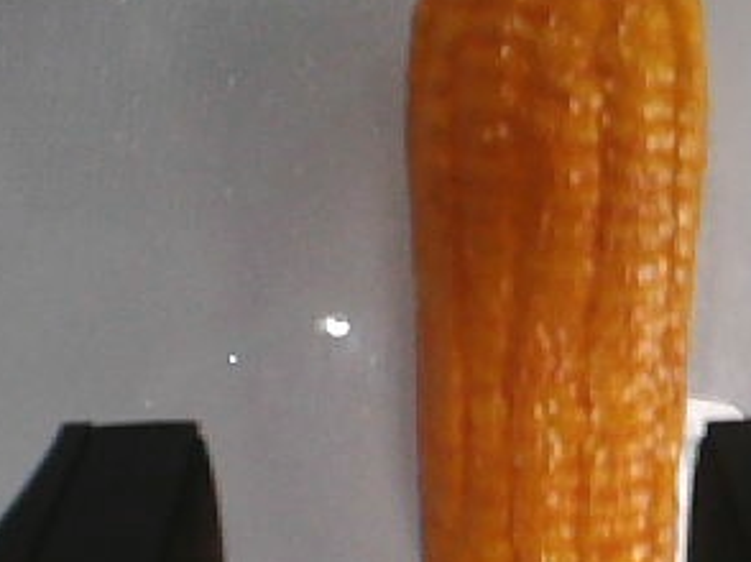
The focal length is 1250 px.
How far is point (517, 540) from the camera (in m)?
0.17
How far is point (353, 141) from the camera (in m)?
0.21
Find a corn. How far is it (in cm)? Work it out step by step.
Location: (560, 29)
Opposite edges: (420, 344), (688, 344)
Size in pixels = 688 - 420 = 268 px
Real size ≈ 3.7 cm
Depth = focal length * real size / size in pixels = 1250 * 3.7 / 268 = 17.3 cm
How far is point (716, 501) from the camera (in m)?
0.10
